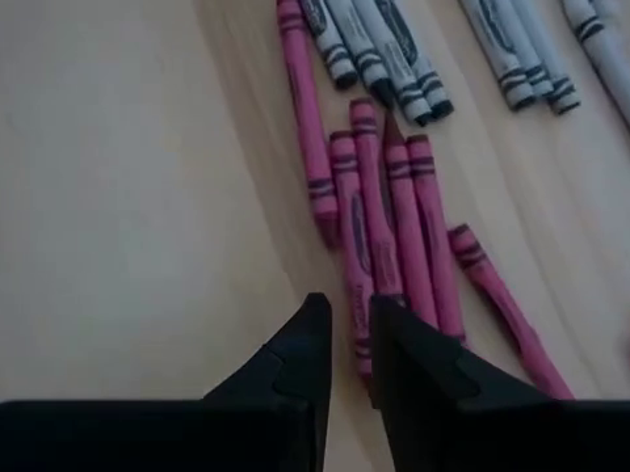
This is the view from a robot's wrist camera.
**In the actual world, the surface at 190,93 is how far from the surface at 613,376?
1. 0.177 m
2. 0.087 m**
1. 0.177 m

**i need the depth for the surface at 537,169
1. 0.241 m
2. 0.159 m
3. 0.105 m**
2. 0.159 m

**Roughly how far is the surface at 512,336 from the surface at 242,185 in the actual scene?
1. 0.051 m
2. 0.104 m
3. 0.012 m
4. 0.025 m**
2. 0.104 m

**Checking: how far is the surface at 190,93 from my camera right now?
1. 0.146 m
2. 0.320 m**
1. 0.146 m

